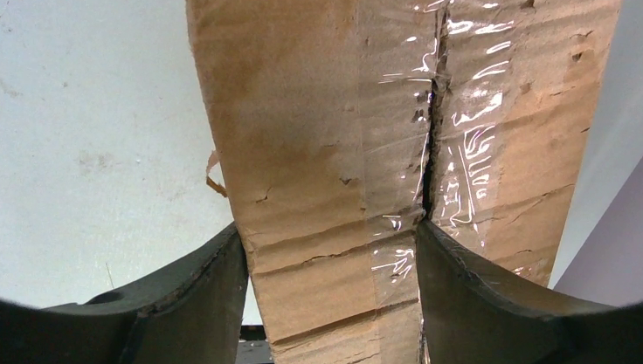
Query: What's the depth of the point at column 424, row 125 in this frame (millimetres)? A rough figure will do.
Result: 120mm
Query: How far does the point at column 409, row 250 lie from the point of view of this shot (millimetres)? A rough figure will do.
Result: 144mm
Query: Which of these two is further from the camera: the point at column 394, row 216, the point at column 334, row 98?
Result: the point at column 394, row 216
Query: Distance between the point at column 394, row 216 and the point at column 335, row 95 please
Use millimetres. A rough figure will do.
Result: 50mm
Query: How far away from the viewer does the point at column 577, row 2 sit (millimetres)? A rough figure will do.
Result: 114mm
